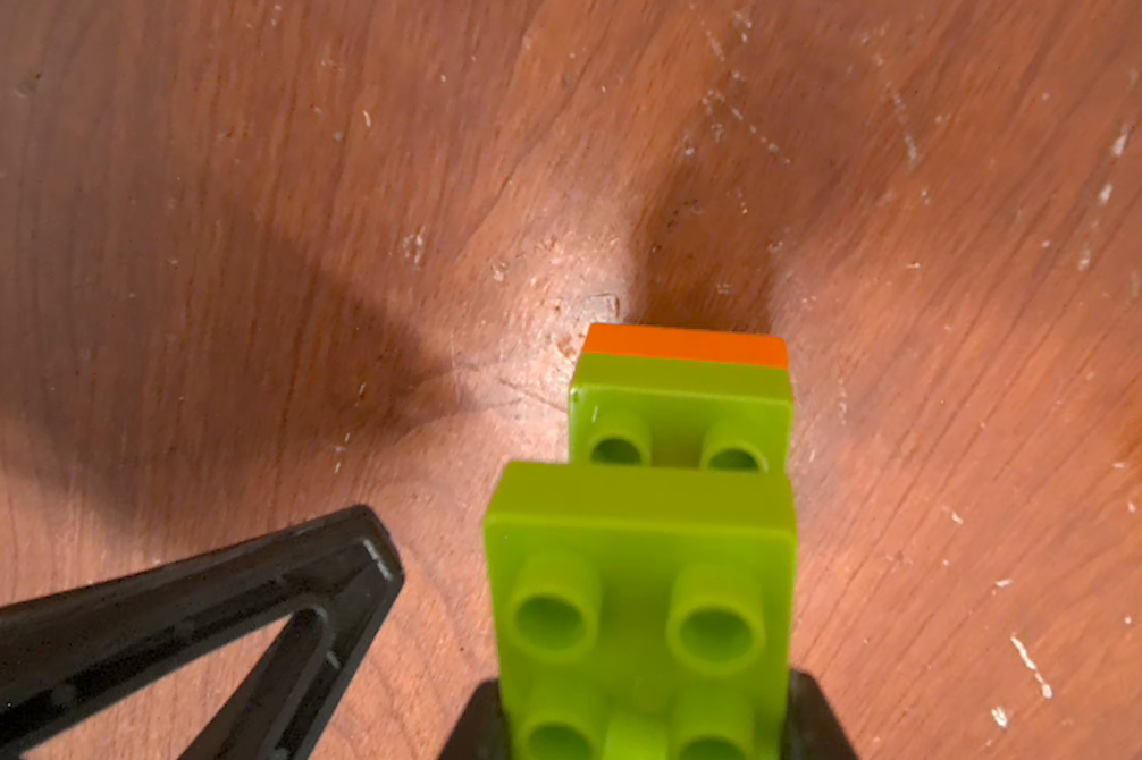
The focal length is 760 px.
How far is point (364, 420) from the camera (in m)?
0.16
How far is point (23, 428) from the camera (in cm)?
16.7
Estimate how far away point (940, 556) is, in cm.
15.7
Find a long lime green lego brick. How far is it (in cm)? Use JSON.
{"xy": [687, 413], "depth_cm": 10.3}
